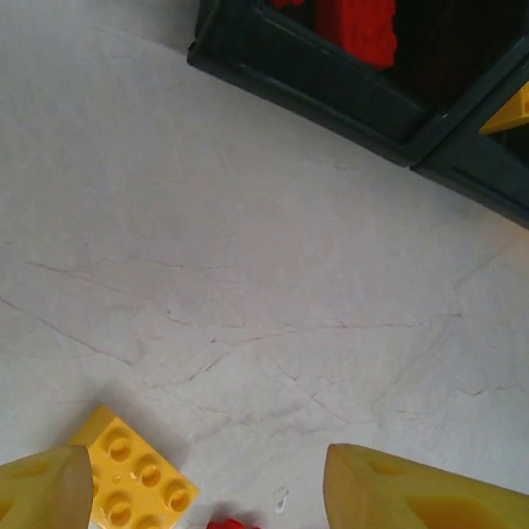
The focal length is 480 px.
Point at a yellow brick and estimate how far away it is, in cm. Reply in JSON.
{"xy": [134, 494], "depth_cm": 16.9}
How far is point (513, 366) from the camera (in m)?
0.32
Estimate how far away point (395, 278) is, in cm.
26.0
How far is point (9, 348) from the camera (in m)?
0.17
